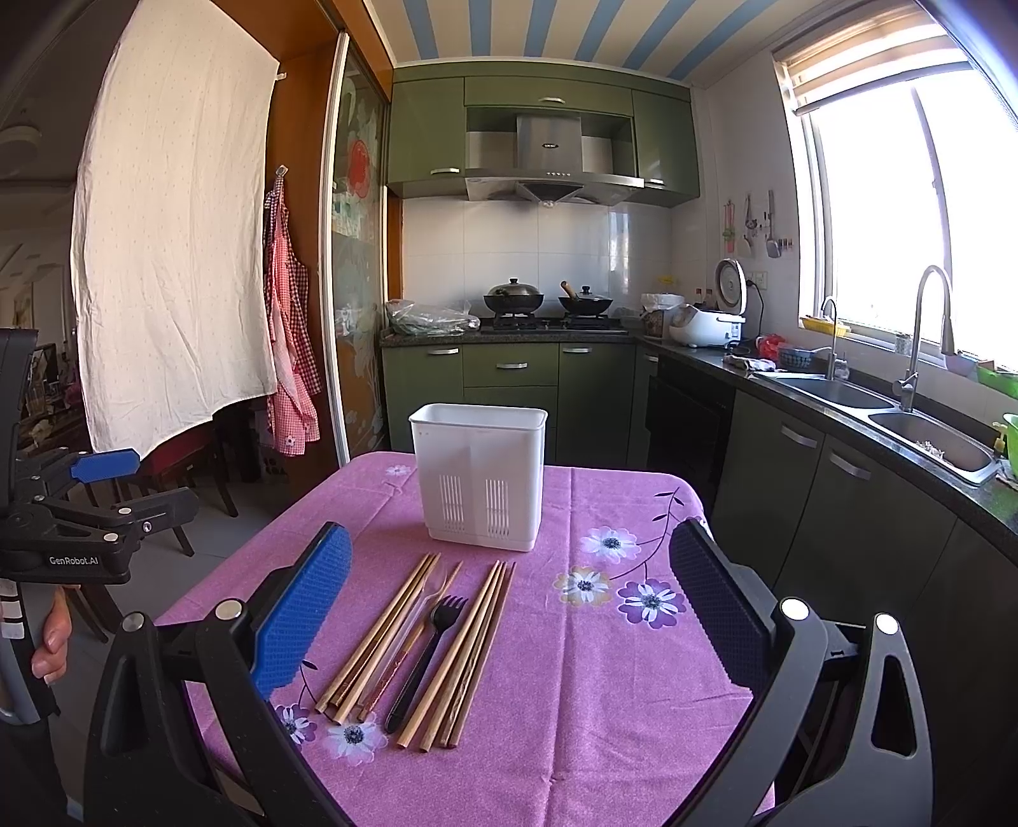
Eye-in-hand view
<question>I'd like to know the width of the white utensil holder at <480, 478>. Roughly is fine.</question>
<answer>Close to 138 mm.</answer>
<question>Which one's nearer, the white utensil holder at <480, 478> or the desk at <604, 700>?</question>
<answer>The nearer one is the desk.</answer>
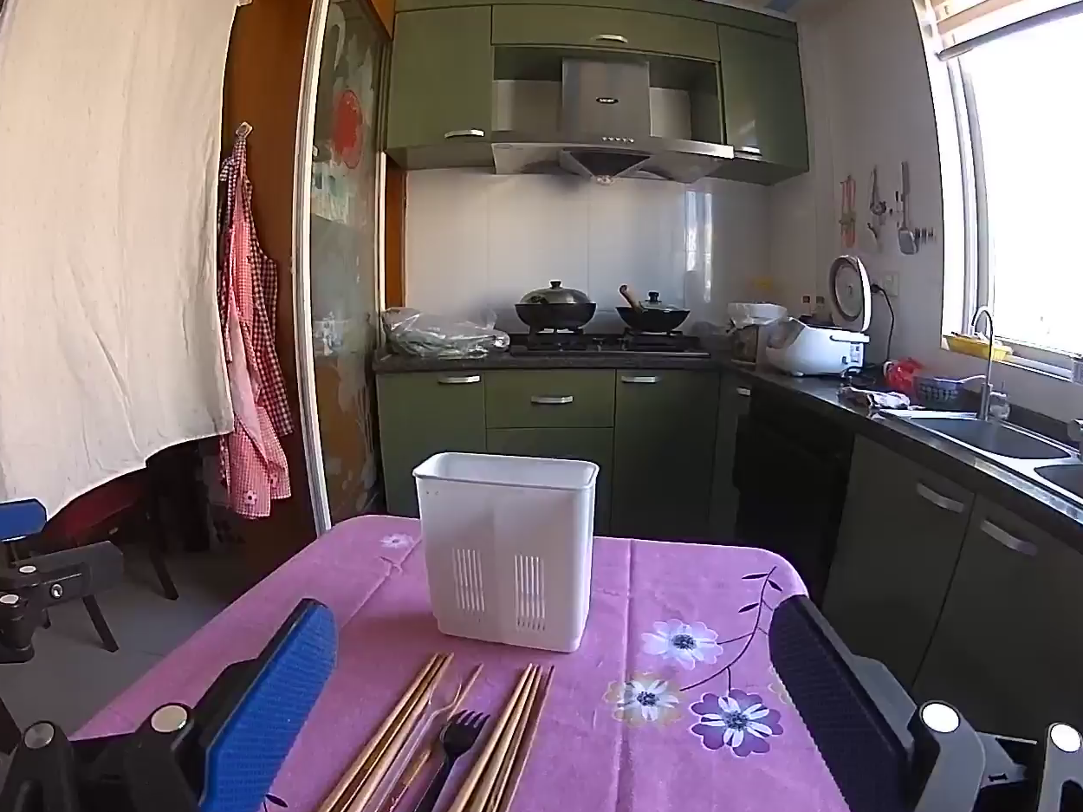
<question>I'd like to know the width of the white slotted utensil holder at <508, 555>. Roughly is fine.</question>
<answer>Close to 141 mm.</answer>
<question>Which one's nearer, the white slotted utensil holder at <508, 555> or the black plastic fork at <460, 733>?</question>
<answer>The nearer one is the black plastic fork.</answer>
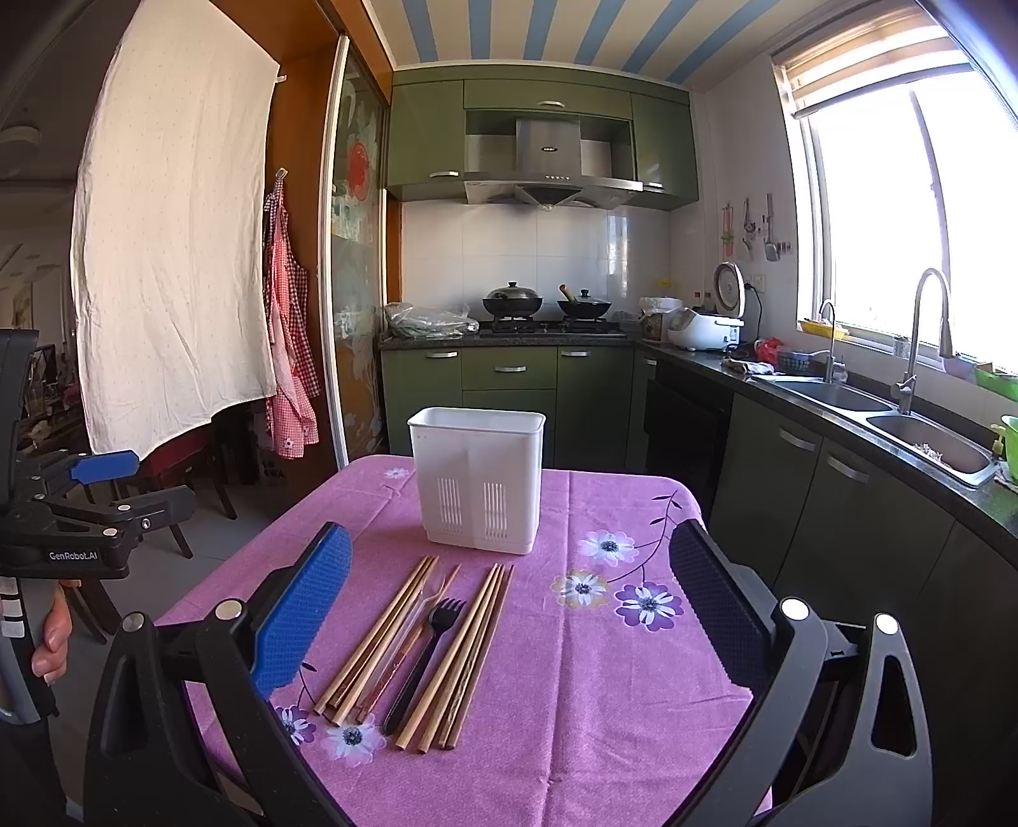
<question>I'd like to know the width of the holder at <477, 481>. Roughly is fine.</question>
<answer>Close to 140 mm.</answer>
